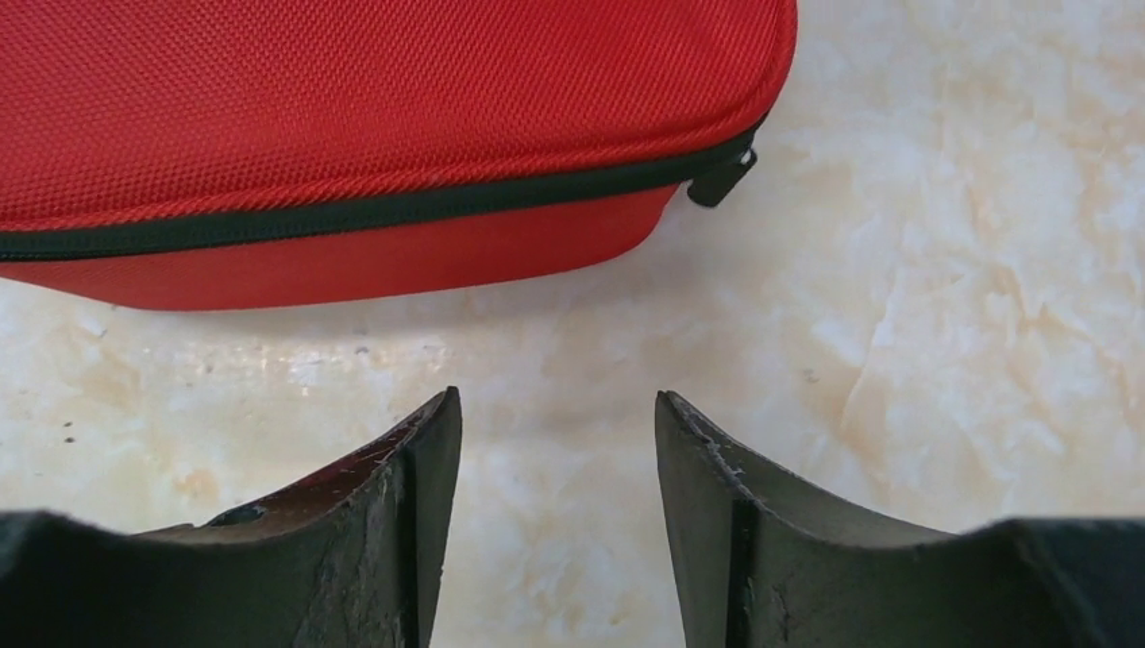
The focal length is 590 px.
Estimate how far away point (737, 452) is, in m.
0.105
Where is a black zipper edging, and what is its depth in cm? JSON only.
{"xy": [232, 228], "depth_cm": 12.7}
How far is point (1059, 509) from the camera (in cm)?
23.5
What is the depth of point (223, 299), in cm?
19.3
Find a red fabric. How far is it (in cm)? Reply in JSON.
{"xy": [538, 242], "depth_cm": 17.8}
